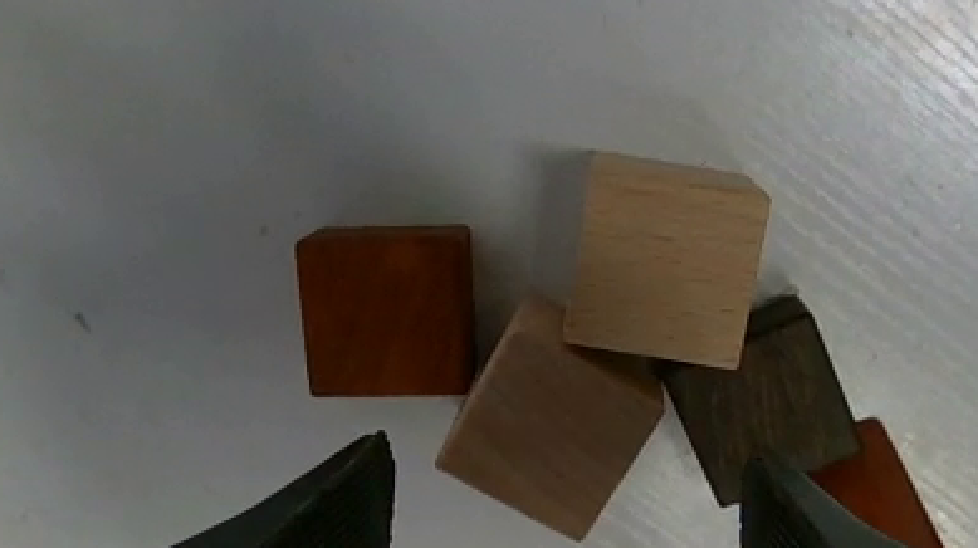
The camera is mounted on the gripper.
A gripper sweeps horizontally across the image from the right edge to the left edge. Which does it pass first, the warmer tan cube at 551,418 or the dark brown block at 763,400?
the dark brown block
If a robot told to pick up whichever of the warmer tan cube at 551,418 or the orange-red block at 888,493 is on the left grabbed the wrong one, which did it grab?
the orange-red block
Would shoving the pale tan cube at 670,257 rightward bring it closer to the middle of the picture?
no
If this photo were mirrored left-to-right, would the reddish-brown cube at 385,310 then appear to the left of the dark brown block at 763,400?
no
Nudge the pale tan cube at 670,257 a little leftward in the picture: are the orange-red block at 888,493 and the pale tan cube at 670,257 then further apart or closer together?
further apart
